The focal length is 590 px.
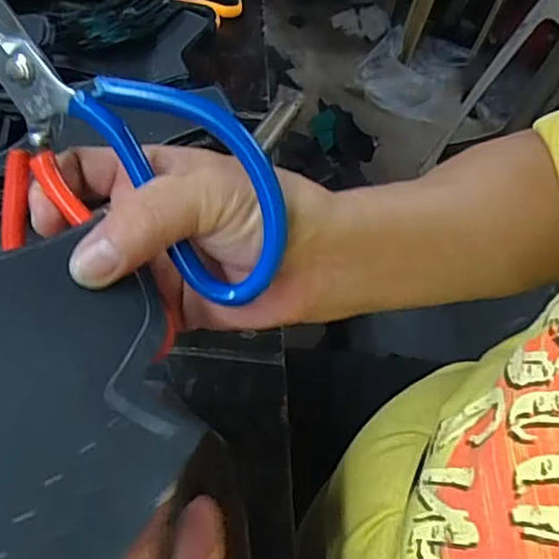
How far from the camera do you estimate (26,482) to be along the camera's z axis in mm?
142

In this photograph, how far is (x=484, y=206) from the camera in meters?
0.294

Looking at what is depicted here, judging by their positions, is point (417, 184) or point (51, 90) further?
point (417, 184)

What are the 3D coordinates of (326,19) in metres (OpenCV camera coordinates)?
(0.159, -0.878, 1.926)

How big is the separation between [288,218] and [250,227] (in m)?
0.015

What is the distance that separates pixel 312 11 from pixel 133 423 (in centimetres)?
203.0

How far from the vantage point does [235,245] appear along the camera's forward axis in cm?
21.6

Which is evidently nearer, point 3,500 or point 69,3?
point 3,500

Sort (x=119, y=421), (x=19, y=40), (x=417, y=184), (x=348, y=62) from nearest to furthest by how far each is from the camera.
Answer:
(x=119, y=421), (x=19, y=40), (x=417, y=184), (x=348, y=62)

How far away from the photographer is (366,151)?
61.68 inches

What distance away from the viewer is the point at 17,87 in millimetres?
206

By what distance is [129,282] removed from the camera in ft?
0.669

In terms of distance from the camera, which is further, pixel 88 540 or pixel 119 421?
pixel 119 421

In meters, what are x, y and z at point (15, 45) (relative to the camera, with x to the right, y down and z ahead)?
(-0.098, -0.087, 0.202)

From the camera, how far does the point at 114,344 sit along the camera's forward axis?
7.17 inches

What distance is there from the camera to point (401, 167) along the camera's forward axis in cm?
154.7

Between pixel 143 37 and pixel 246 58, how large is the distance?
4.40 inches

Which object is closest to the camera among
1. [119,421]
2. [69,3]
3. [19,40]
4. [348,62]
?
[119,421]

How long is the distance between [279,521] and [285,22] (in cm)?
193.7

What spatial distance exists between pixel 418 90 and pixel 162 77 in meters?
1.437

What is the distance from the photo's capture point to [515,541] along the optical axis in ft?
0.727

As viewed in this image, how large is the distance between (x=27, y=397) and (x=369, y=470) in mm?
231

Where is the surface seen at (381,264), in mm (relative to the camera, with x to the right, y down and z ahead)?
(42, -7, 257)
